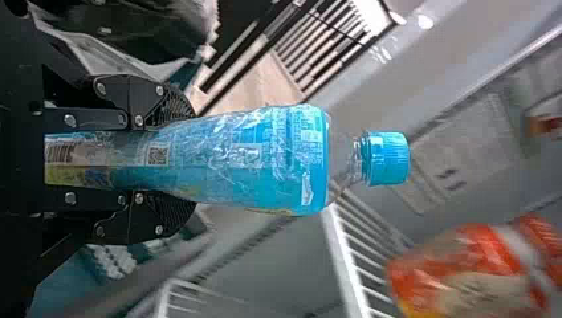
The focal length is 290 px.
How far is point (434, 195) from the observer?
0.381 metres

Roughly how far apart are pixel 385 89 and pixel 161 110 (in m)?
0.202

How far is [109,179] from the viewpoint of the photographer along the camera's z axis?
154 mm

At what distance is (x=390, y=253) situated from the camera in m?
0.331

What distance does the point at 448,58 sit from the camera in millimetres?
257

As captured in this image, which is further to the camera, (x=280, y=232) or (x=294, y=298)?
(x=294, y=298)

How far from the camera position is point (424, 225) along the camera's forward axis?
0.426 meters

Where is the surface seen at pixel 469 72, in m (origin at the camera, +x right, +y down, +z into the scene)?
(0.172, -0.080, 0.267)

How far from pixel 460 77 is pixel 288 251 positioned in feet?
1.006

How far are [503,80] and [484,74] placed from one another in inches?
0.89

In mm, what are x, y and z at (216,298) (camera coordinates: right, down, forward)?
(-110, 226, 458)

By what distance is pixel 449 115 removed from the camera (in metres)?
0.296

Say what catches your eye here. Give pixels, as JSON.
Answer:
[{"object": "bottle", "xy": [257, 159]}]

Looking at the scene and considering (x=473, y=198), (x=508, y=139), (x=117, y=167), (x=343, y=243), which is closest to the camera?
(x=117, y=167)

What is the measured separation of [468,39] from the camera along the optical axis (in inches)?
9.75

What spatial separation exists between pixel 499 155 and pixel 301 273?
1.069 ft

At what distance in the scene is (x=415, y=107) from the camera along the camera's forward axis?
0.937 ft

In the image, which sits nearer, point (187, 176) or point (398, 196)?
point (187, 176)
